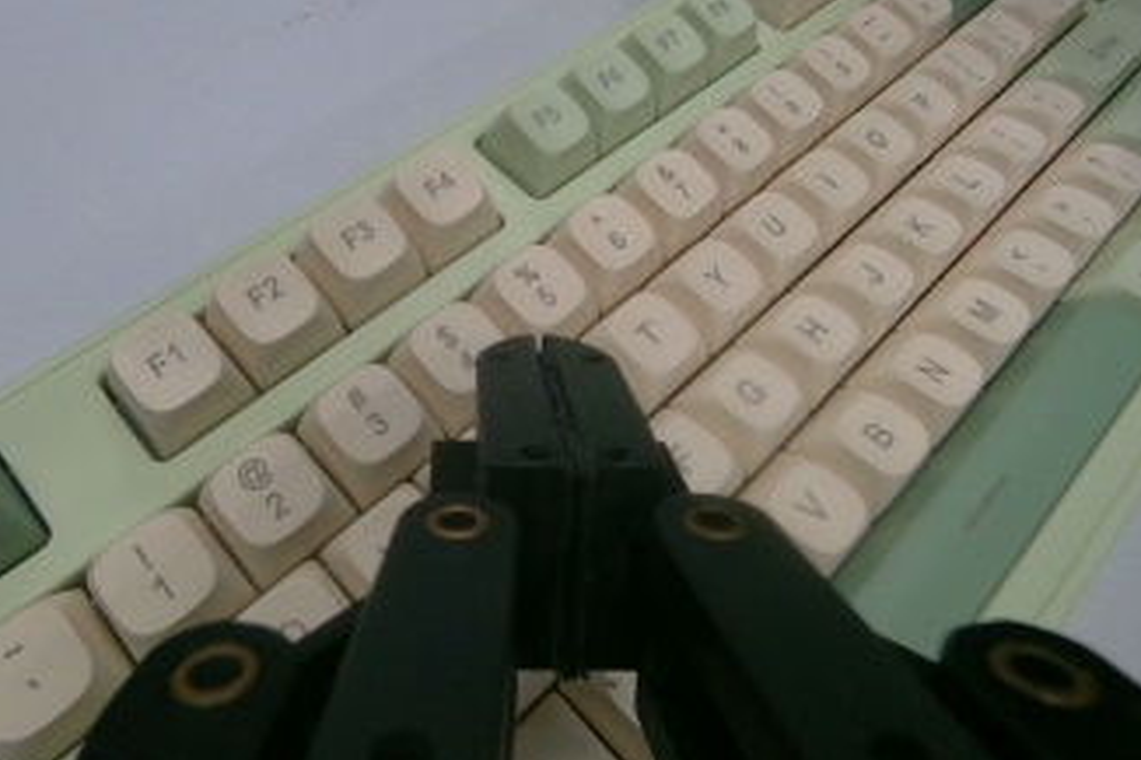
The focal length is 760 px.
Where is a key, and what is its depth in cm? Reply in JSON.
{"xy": [176, 383], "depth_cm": 11.8}
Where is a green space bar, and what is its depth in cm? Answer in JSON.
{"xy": [918, 576], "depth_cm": 11.5}
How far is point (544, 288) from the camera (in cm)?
13.3
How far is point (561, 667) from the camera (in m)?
0.079
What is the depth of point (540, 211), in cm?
15.1
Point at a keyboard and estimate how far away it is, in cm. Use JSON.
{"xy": [831, 190], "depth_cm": 15.4}
